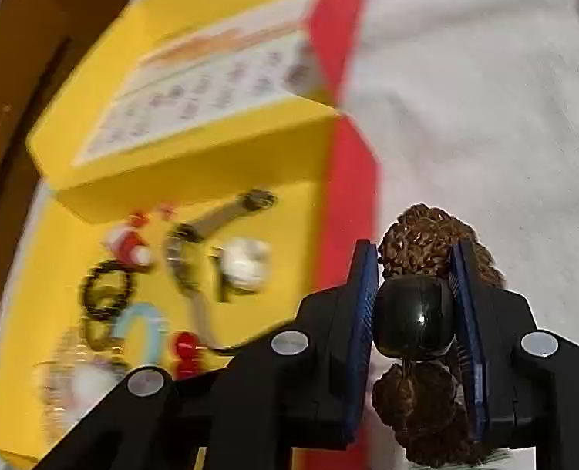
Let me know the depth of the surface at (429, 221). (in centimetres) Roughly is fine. ~13 centimetres.
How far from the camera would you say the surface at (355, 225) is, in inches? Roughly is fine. ~10 inches.
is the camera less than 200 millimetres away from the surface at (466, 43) No.
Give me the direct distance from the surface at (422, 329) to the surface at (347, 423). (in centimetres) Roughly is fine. ~3 centimetres.
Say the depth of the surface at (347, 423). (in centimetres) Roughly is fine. ~7 centimetres.
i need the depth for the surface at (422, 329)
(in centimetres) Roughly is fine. ~10 centimetres.
